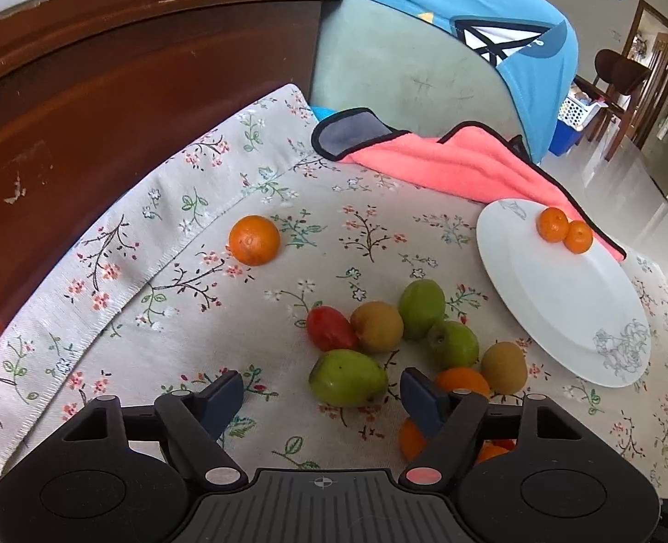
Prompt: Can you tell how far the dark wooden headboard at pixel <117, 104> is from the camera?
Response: 0.166 m.

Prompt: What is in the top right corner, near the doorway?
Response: It is a dark wooden chair.

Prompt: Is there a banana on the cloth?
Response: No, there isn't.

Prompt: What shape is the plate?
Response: The plate is round.

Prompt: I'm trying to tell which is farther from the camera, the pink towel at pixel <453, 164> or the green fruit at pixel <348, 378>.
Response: The pink towel.

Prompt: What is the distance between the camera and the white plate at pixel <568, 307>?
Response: 0.231 m.

